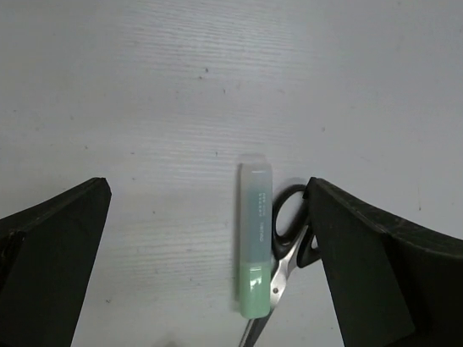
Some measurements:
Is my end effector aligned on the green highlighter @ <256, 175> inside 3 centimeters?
No

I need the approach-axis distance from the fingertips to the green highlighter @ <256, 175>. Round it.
6 centimeters

